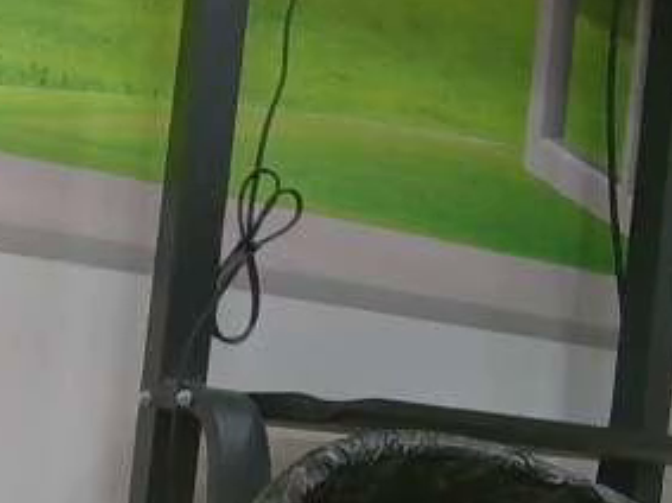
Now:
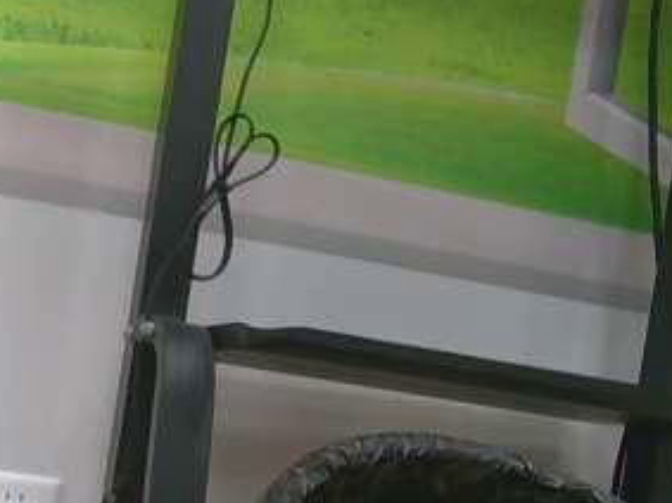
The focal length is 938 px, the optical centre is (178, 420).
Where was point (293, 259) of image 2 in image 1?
[280, 308]
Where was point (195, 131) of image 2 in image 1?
[206, 184]
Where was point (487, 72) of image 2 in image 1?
[453, 117]
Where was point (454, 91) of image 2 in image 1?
[424, 136]
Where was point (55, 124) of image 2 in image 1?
[38, 173]
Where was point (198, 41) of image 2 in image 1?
[208, 91]
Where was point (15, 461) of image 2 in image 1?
out of view
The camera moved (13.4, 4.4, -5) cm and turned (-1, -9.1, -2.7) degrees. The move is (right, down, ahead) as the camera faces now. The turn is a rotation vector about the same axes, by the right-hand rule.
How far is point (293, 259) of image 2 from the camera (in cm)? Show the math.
Match in image 1: (280, 308)
Lens distortion: small
With the camera's turn undone = (280, 308) rotated by (1, 9.1, 2.7) degrees = (441, 296)
Shift in x = 441 − 293 = 148 px
Pixels from centre = 441 − 178 = 263 px
Depth = (focal length × move right − pixels from centre × move ahead) / shift = (938 × 13.4 − 263 × (-5)) / 148 = (12569.2 − (-1315)) / 148 = 13884.2 / 148 = 93.8 cm
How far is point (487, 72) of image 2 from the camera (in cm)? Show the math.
Match in image 1: (453, 117)
Lens distortion: small
With the camera's turn undone = (453, 117) rotated by (1, 9.1, 2.7) degrees = (642, 97)
Shift in x = 642 − 487 = 155 px
Pixels from centre = 642 − 178 = 464 px
Depth = (focal length × move right − pixels from centre × move ahead) / shift = (938 × 13.4 − 464 × (-5)) / 155 = (12569.2 − (-2320)) / 155 = 14889.2 / 155 = 96.1 cm
